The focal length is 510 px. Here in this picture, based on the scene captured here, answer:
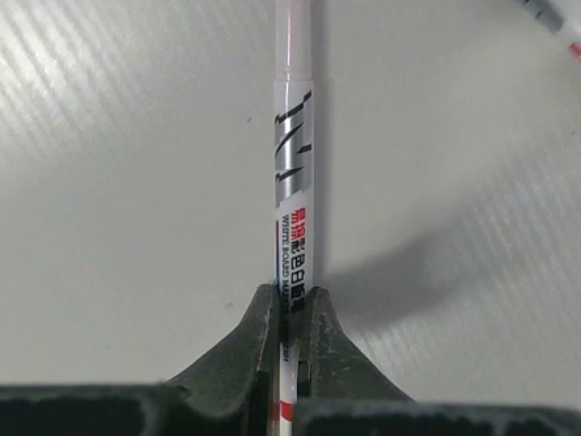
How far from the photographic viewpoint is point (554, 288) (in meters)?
0.142

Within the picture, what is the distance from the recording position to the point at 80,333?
163mm

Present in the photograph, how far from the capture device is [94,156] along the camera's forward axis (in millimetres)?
144

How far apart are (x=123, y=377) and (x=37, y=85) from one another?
9.1cm

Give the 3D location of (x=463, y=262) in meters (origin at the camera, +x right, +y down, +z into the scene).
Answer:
(0.049, 0.013, 0.143)

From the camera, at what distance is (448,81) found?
0.419 feet

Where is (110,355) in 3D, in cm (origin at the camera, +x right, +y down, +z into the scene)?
(-5.7, 4.4, 16.4)

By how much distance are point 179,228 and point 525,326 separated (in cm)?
10.5

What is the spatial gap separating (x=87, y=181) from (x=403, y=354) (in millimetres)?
105

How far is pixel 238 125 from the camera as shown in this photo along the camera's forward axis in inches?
5.40

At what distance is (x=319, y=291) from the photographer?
0.136 meters

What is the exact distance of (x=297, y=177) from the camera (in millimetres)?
133

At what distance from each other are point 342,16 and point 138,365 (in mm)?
120

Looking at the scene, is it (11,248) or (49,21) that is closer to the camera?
(49,21)

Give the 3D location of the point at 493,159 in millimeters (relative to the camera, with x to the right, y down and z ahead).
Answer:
(54, -16, 133)

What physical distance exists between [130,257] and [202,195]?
3.0 centimetres

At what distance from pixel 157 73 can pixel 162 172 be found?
2.6cm

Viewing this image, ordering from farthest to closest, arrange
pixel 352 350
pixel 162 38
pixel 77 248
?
1. pixel 77 248
2. pixel 162 38
3. pixel 352 350

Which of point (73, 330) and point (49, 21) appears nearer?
point (49, 21)

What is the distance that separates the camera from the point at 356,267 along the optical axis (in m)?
0.146

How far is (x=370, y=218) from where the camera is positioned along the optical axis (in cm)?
14.1

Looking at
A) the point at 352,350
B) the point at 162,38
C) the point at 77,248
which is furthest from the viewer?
the point at 77,248
